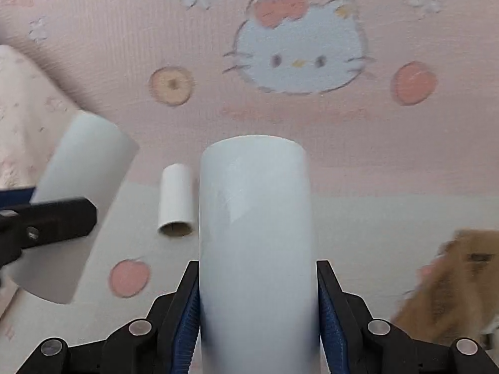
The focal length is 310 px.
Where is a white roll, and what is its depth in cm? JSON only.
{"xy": [258, 282], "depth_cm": 8.1}
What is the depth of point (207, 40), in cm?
37.8
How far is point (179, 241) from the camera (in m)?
0.395
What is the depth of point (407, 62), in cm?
37.9
